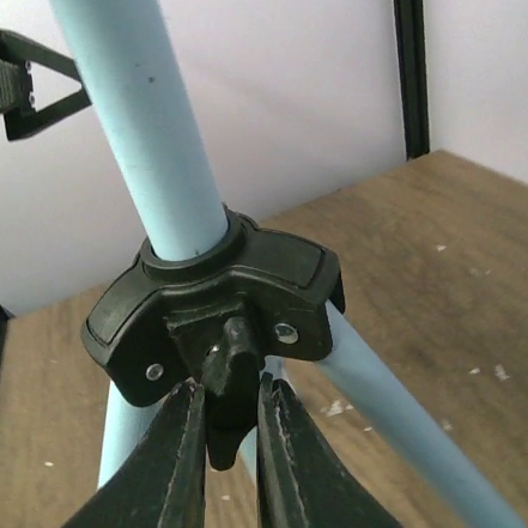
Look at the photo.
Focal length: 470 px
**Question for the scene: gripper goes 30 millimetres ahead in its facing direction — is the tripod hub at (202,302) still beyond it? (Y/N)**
N

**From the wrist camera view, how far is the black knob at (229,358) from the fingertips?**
0.4 inches

